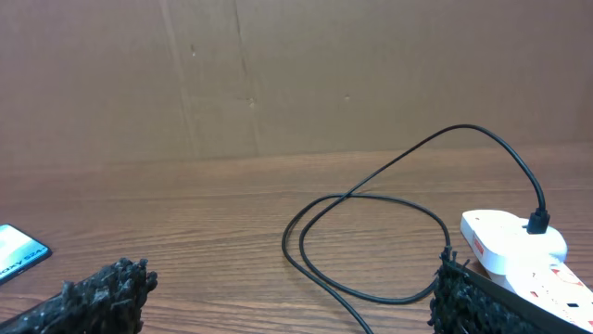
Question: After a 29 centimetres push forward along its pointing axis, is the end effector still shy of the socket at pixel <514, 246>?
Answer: nope

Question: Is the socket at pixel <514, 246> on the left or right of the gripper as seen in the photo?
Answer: right

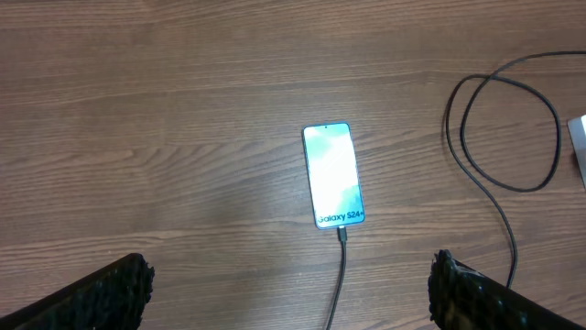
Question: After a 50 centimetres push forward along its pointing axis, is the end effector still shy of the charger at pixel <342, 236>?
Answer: nope

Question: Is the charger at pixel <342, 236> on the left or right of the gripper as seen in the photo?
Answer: right

